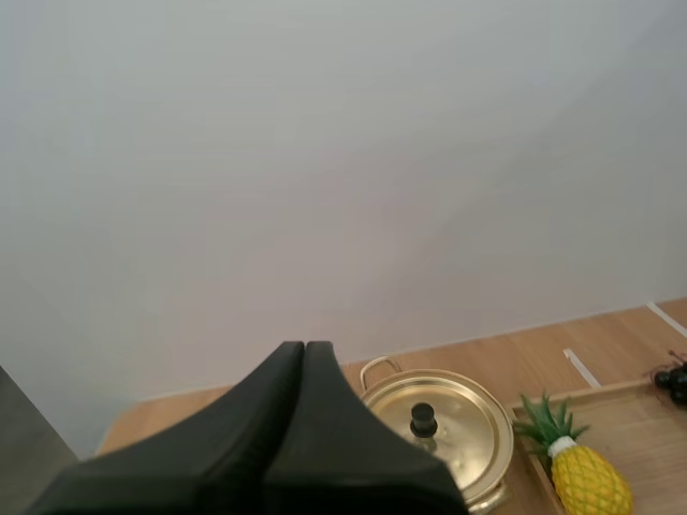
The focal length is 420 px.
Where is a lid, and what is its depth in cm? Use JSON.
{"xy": [440, 410], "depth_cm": 44.9}
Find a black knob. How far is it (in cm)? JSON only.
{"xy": [423, 424], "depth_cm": 41.1}
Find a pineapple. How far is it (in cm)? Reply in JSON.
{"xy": [590, 487], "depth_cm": 36.0}
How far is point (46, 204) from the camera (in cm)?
48.2
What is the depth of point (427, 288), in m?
0.59
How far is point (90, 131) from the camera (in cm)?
44.8
